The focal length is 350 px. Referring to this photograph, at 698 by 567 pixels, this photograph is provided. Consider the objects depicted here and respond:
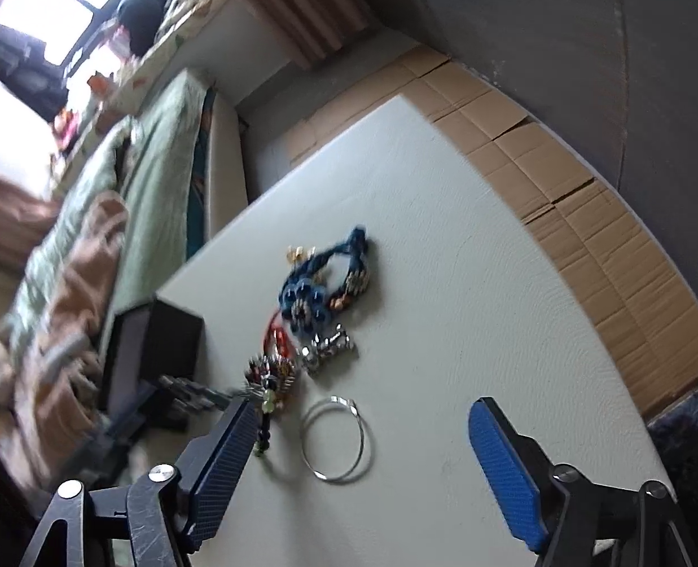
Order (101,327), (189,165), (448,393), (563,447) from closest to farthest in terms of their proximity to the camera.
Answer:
(563,447) → (448,393) → (101,327) → (189,165)

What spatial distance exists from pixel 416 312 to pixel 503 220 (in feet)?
0.237

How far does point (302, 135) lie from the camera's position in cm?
120.8

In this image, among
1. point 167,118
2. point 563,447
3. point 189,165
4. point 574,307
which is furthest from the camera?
point 167,118

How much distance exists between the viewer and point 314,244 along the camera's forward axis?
26.1 centimetres

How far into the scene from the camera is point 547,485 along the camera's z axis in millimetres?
64

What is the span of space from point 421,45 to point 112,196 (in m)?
1.170

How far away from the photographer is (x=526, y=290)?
16.0 cm

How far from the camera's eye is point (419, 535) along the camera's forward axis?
13.7 centimetres

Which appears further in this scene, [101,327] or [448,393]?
[101,327]

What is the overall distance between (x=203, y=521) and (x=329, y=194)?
24.8 centimetres

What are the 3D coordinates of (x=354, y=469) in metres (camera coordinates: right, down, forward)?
(0.002, 0.102, 0.173)

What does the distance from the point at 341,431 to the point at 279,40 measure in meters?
1.558

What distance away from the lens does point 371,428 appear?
0.585 ft

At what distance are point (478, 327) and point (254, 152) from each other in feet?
4.605

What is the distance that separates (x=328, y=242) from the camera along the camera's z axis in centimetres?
25.4

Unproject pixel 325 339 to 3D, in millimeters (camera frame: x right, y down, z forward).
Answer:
(-15, 35, 214)

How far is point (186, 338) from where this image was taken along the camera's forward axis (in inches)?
11.28

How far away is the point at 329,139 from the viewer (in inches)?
43.49

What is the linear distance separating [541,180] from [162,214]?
0.782 m

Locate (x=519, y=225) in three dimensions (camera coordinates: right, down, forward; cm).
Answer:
(9.4, -3.4, 17.4)

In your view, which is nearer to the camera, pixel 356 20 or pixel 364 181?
pixel 364 181

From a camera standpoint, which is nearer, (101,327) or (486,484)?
(486,484)
